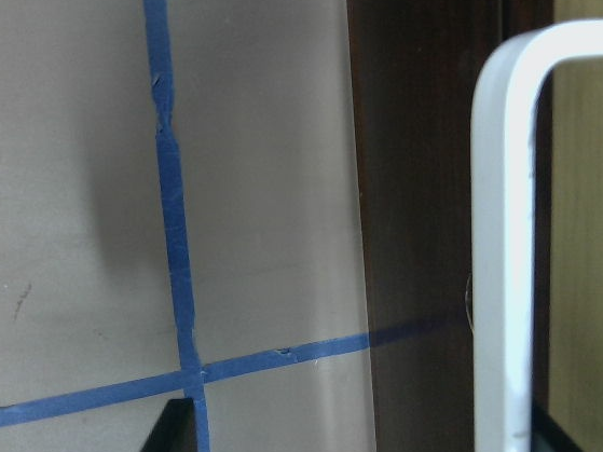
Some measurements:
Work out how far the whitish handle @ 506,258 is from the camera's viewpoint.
Somewhere near 12.5 cm.
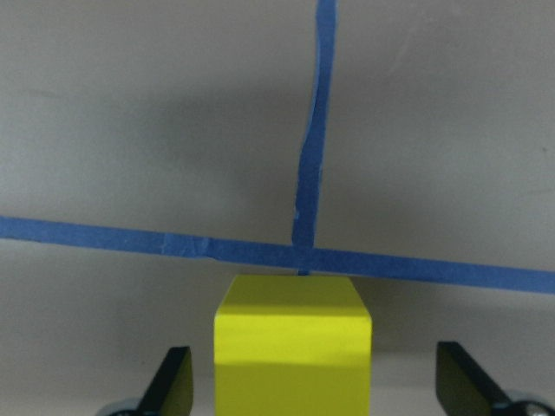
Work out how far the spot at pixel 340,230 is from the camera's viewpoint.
Somewhere near 17.6 cm.
